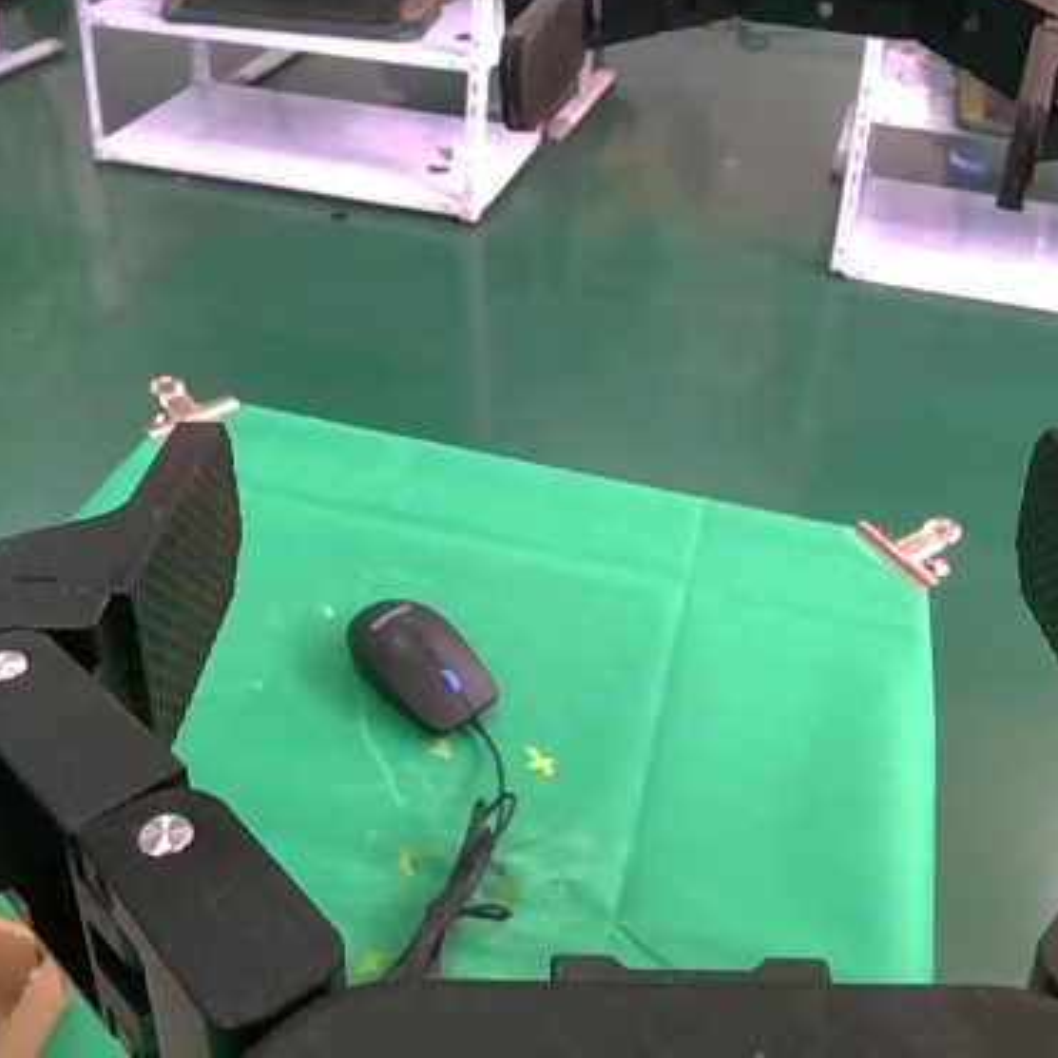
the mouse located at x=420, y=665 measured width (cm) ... 6
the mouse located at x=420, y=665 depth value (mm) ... 715
